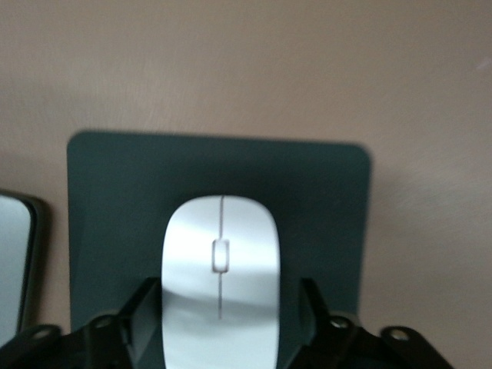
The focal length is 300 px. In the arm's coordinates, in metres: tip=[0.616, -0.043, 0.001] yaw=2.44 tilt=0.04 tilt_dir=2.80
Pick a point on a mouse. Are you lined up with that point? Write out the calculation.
Mouse: at (221, 269)
Where the gripper would land: (229, 300)
Gap right in the image ≈ -0.003 m
Gap up in the image ≈ 0.022 m
Image right, in the arm's axes = (cos(yaw), sin(yaw)) = (cos(2.44), sin(2.44)) = (-0.764, 0.645)
Image up, in the arm's axes = (-sin(yaw), cos(yaw)) = (-0.645, -0.764)
Move = gap right * image right + gap up * image up = -0.003 * (-0.764, 0.645) + 0.022 * (-0.645, -0.764) = (-0.012, -0.019) m
New position = tip + move = (0.616, -0.043) + (-0.012, -0.019) = (0.604, -0.062) m
Length of the move = sqrt((-0.012)^2 + (-0.019)^2) = 0.022 m
Lined up (within 0.02 m)? 0.022 >= 0.02, so no
